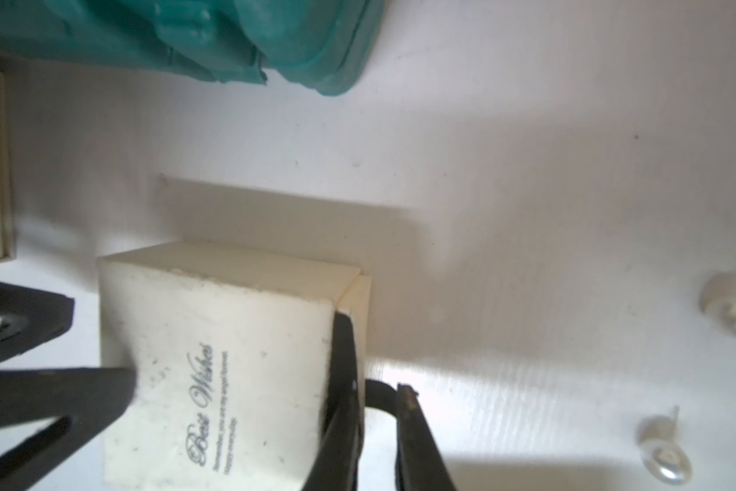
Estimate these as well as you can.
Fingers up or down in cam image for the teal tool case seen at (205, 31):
up
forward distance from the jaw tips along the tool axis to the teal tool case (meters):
0.02
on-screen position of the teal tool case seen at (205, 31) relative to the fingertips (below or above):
above
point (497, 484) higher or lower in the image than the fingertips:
lower
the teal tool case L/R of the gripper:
left
